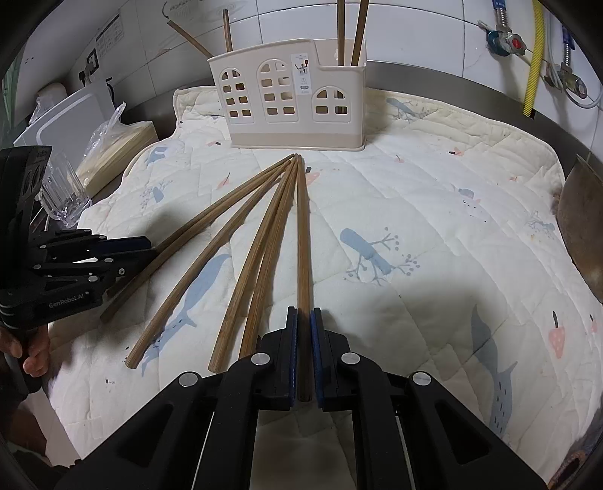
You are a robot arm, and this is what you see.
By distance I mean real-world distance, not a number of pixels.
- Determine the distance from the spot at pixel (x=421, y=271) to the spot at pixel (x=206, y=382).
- 5.4 inches
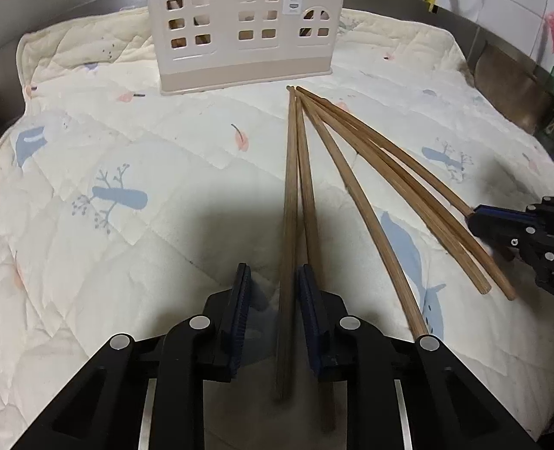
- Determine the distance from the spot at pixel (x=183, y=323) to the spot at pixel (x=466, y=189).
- 8.4 inches
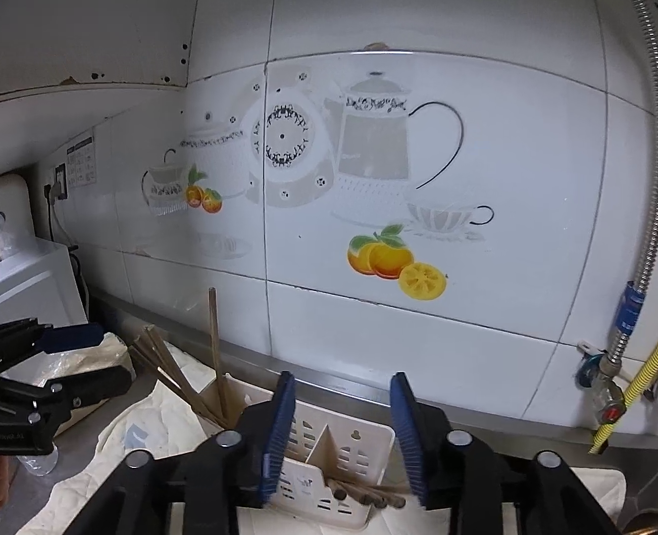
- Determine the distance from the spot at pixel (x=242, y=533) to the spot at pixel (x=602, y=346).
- 17.5 inches
